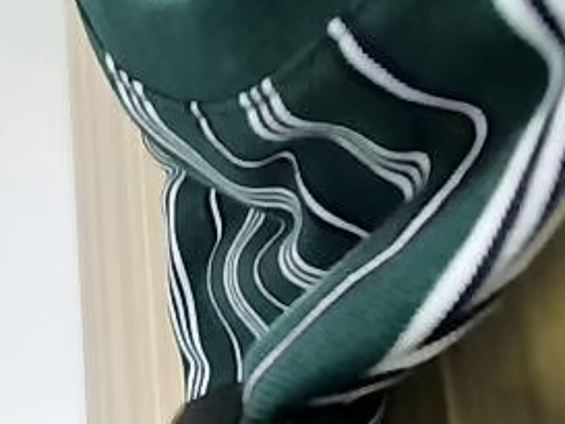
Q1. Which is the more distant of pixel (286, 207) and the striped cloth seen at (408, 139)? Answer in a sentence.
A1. Between pixel (286, 207) and the striped cloth seen at (408, 139), the greater distance from the camera belongs to pixel (286, 207).

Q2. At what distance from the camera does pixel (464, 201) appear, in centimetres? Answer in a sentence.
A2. From the viewpoint of this photo, pixel (464, 201) is 7.6 cm away.

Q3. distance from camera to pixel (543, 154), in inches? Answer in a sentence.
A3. The distance between the lens and pixel (543, 154) is 2.9 in.

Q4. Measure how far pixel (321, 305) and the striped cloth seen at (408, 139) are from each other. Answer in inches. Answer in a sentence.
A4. The straight-line distance between pixel (321, 305) and the striped cloth seen at (408, 139) is 1.0 in.

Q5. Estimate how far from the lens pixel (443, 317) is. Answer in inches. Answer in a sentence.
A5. From the lens, pixel (443, 317) is about 2.8 in away.

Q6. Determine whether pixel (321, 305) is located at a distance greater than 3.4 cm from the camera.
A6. yes

